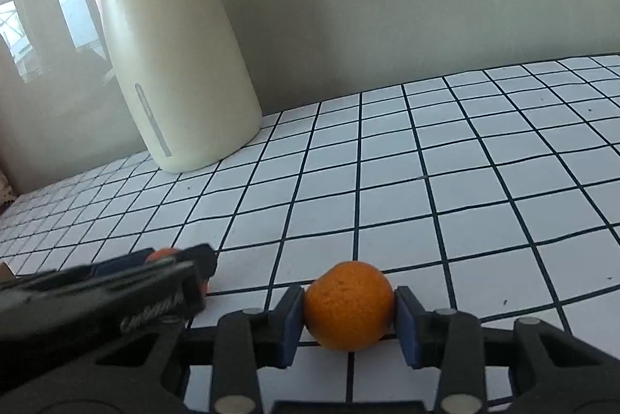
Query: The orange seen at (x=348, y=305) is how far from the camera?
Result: 124 mm
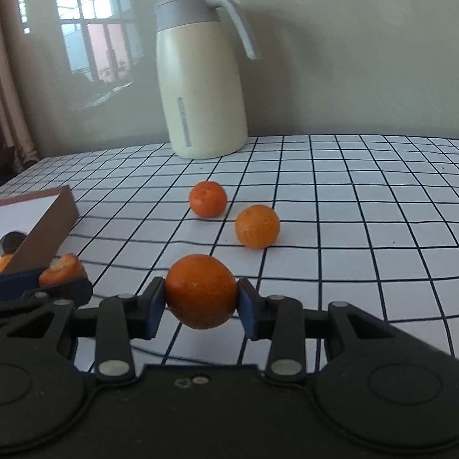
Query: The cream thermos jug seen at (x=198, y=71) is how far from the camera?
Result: 392 mm
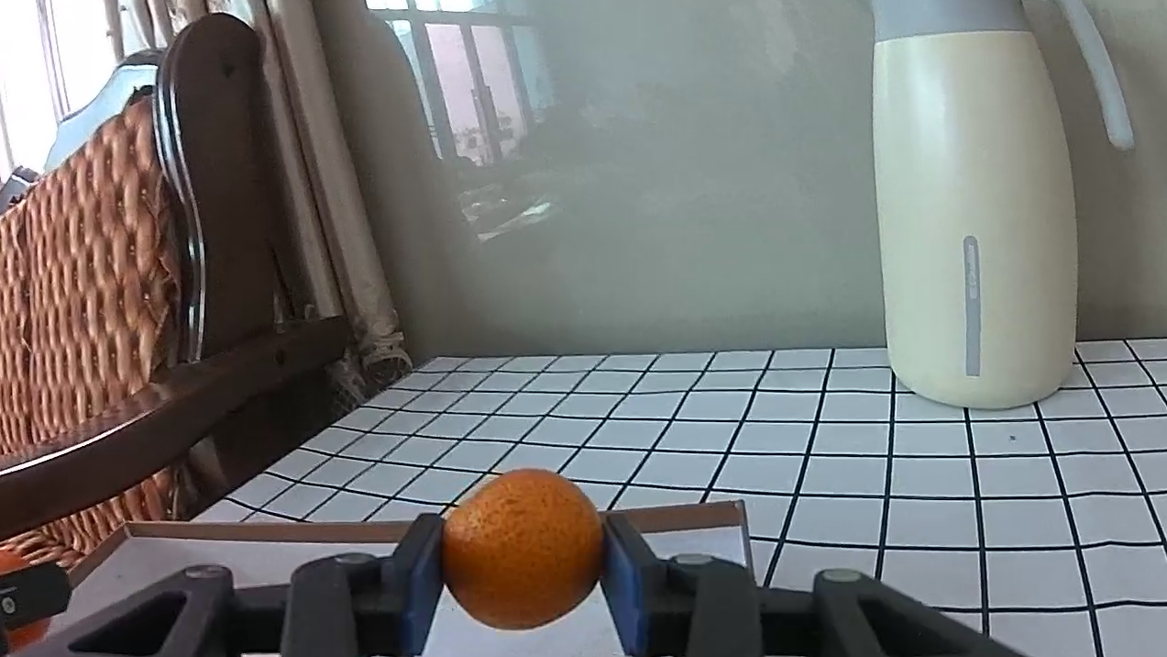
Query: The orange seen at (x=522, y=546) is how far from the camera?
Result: 122 mm
